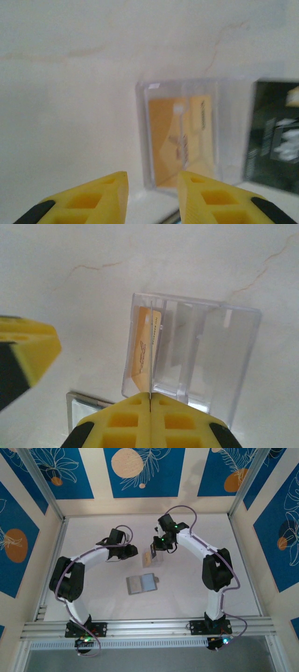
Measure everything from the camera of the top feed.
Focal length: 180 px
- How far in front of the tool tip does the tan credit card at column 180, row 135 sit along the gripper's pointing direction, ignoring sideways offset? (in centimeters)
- 7.0 cm.
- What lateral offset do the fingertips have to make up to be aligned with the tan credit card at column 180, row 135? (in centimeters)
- 2.5 cm to the right.
